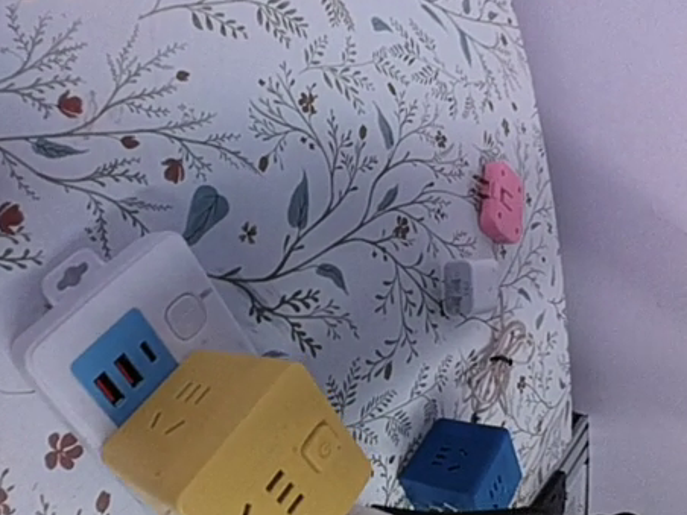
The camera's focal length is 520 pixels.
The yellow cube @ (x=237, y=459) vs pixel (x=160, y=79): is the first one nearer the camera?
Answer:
yes
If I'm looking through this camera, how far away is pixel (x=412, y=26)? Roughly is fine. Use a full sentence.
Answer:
Pixel (x=412, y=26) is at a depth of 37cm.
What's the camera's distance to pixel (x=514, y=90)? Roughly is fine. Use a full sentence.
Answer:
Pixel (x=514, y=90) is at a depth of 50cm.
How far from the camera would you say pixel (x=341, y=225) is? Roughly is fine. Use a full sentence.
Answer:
Measured from the camera, pixel (x=341, y=225) is 30cm away.
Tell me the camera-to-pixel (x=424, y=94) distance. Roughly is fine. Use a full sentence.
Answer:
The z-distance from the camera to pixel (x=424, y=94) is 37cm.
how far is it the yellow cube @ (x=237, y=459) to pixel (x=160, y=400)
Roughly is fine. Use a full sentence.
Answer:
The segment joining the yellow cube @ (x=237, y=459) and pixel (x=160, y=400) has a length of 5cm.
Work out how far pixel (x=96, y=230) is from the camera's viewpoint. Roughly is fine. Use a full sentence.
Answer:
Measured from the camera, pixel (x=96, y=230) is 19cm away.
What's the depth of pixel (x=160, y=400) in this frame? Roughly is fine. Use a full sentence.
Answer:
From where the picture was taken, pixel (x=160, y=400) is about 17cm away.
